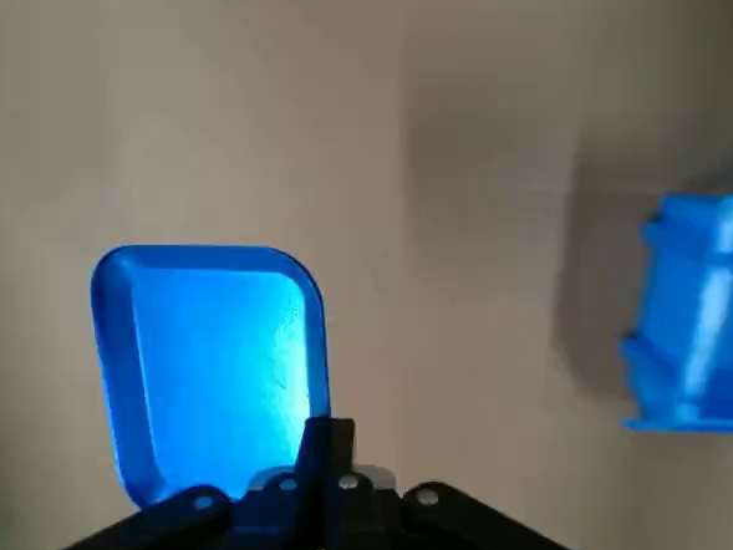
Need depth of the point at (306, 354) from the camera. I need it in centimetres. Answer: 16.7 cm
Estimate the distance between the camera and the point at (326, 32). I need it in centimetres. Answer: 30.8 cm
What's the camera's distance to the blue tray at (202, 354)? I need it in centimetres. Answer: 17.5 cm
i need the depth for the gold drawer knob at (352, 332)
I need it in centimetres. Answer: The camera can't see the gold drawer knob from here.
